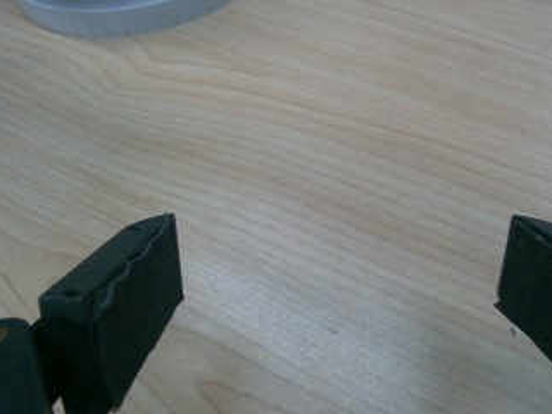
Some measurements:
Between the surface at column 219, row 332 and the surface at column 364, row 149, what's the distance?
=> 94 mm
From where this photo was taken, how far away is the surface at column 100, row 80?
=> 204 mm
How much is the distance from the surface at column 294, row 147 to the surface at column 194, row 385?
=> 100 mm
camera distance: the surface at column 364, row 149 less than the surface at column 544, row 361?
=> No
